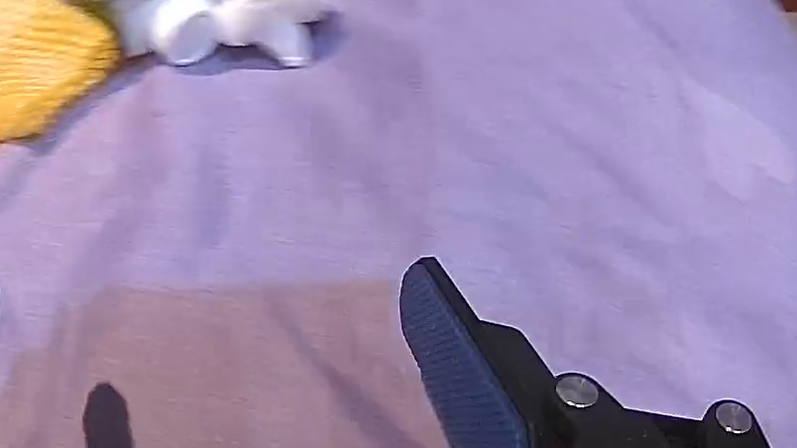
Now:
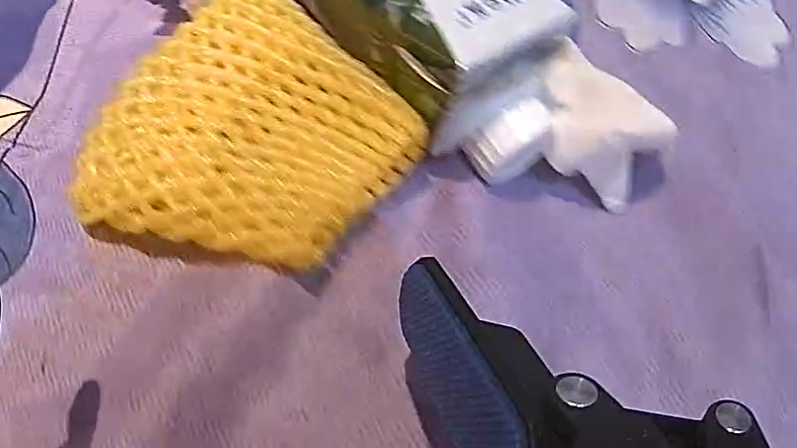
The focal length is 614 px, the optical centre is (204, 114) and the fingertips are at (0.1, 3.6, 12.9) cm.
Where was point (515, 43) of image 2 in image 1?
out of view
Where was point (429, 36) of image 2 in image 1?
out of view
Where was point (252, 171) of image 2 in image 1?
out of view
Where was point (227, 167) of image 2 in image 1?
out of view
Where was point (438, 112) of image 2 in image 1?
[115, 20]
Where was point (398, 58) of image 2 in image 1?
out of view
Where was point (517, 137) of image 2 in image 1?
[172, 23]
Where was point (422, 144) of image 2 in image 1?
[112, 44]
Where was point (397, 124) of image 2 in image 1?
[93, 36]
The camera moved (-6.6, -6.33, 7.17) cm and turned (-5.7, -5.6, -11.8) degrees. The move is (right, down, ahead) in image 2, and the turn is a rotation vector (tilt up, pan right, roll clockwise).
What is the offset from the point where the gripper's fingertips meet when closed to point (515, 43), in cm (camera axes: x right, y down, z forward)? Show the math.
Same point in image 1: out of view, so can't triangulate
Depth by eye ~ 14.4 cm
Right of the camera ~ 8.1 cm
Down from the camera ~ -1.8 cm
From the fingertips = (right, down, depth) - fingertips = (8.1, -1.8, 14.4) - (0.1, 3.6, 12.9) = (8.0, -5.4, 1.5) cm
Between the fingers? no
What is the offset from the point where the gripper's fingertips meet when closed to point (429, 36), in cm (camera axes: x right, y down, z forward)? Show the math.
Same point in image 1: out of view, so can't triangulate
Depth by eye ~ 15.2 cm
Right of the camera ~ 5.9 cm
Down from the camera ~ -2.0 cm
From the fingertips = (right, down, depth) - fingertips = (5.9, -2.0, 15.2) - (0.1, 3.6, 12.9) = (5.8, -5.6, 2.3) cm
Between the fingers? no
